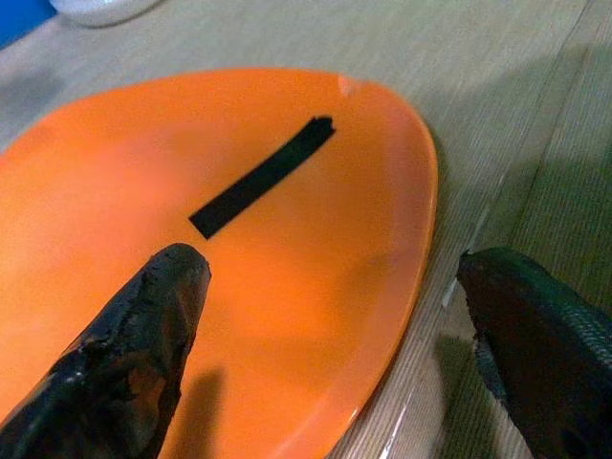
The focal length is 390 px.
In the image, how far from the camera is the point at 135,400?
6.2 cm

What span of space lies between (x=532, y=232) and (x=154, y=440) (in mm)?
131

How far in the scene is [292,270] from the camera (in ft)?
0.445

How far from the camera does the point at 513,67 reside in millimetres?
186

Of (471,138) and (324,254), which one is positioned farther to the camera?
(471,138)

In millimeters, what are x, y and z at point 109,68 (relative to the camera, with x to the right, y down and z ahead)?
(-137, -109, 268)

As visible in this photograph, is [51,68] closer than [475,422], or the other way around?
[475,422]

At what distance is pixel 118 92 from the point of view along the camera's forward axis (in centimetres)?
22.6

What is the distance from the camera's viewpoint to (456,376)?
0.115 meters

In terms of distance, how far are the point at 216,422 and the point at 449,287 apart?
85mm

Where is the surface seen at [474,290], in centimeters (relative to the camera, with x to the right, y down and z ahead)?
(3.9, 1.5, 8.9)

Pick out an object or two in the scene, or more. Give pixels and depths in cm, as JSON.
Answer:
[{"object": "orange plate", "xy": [286, 277], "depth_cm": 13.4}]

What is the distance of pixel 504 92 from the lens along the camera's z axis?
178mm

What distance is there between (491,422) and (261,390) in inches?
2.57

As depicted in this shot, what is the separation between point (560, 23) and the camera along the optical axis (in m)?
0.196

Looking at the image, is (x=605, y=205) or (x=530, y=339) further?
(x=605, y=205)

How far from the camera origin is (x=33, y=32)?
331 millimetres

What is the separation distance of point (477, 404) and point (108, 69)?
0.957 ft
